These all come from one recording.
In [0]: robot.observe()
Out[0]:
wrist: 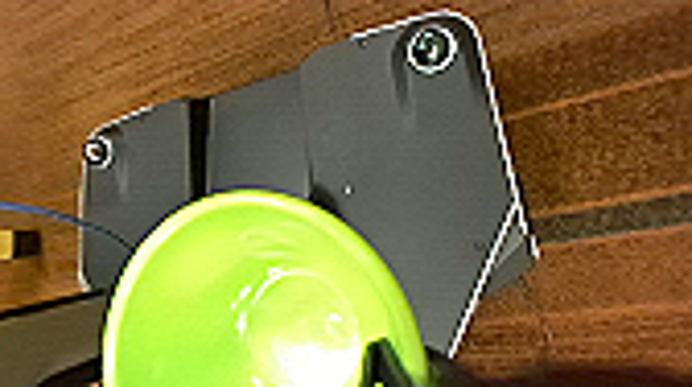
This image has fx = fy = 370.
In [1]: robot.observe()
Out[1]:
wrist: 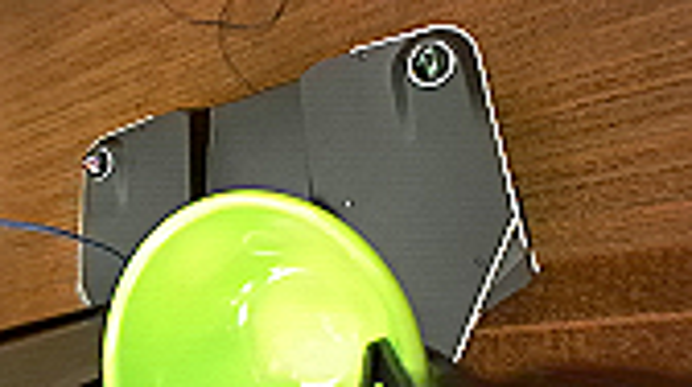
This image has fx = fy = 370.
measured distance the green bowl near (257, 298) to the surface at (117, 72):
99 cm
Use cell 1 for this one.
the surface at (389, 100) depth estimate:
45 cm
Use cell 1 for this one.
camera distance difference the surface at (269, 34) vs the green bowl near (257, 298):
62 cm
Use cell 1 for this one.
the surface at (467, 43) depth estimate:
43 cm
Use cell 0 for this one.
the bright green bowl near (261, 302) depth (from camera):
17 cm
